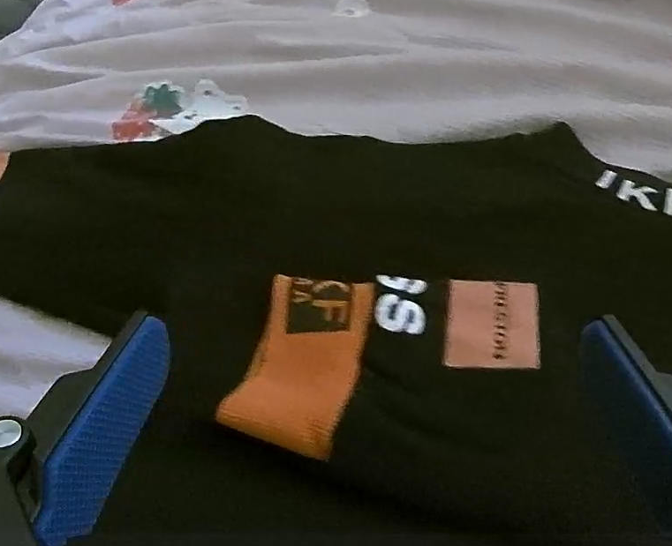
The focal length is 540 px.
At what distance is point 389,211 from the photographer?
0.286 m

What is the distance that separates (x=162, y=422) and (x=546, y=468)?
0.157 metres

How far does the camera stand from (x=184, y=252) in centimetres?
28.3

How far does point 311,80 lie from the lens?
37.2 centimetres

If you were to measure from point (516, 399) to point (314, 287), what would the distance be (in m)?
0.106

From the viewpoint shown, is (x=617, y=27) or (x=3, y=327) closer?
(x=3, y=327)

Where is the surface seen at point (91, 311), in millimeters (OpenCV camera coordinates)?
(-131, 25, 271)

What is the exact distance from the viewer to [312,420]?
0.674ft

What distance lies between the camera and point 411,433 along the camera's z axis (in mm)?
201

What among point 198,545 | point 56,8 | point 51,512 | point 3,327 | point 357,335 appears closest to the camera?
point 51,512

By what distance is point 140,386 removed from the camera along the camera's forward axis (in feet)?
0.355

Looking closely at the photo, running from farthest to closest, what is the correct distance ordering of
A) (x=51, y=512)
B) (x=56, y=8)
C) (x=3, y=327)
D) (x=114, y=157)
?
(x=56, y=8) → (x=114, y=157) → (x=3, y=327) → (x=51, y=512)

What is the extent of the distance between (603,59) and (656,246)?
17.7cm

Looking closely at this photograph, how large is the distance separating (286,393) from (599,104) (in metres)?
0.267

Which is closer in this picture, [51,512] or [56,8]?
[51,512]

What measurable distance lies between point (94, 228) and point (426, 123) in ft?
0.717

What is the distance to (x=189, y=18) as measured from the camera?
45.3 cm

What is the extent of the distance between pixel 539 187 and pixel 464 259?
6.7cm

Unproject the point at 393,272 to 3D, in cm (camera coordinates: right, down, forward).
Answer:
(2.8, 0.0, 26.1)

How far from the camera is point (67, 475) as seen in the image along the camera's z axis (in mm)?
76

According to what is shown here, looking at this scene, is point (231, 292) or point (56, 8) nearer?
point (231, 292)

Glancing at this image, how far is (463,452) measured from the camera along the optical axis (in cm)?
19.4

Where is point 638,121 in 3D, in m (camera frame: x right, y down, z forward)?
(0.196, -0.092, 0.301)
